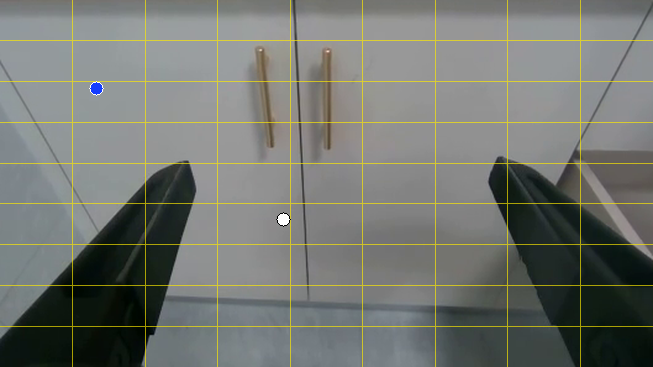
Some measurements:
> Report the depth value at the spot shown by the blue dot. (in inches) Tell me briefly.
20.8 inches.
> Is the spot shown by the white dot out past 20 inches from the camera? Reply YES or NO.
YES
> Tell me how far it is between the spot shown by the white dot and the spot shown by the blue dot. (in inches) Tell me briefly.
Best guess: 13.7 inches.
